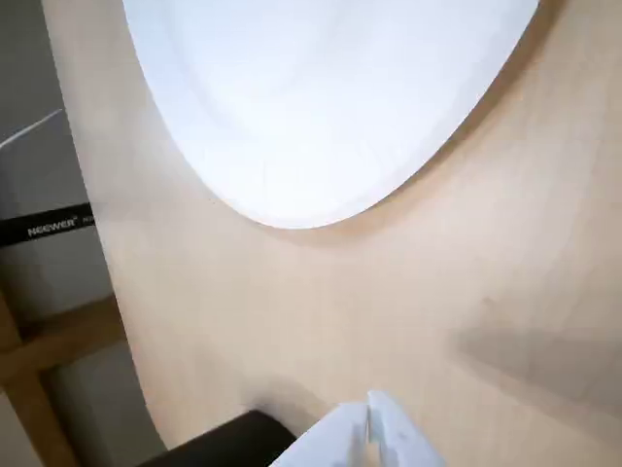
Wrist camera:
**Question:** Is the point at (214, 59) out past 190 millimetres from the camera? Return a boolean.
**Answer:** False

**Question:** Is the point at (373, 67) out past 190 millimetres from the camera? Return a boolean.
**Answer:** False

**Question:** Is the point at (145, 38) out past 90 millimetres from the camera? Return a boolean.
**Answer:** True

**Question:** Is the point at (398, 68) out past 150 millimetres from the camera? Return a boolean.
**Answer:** False

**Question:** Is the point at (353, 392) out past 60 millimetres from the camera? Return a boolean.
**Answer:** True

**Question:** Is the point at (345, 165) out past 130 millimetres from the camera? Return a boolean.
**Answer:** False

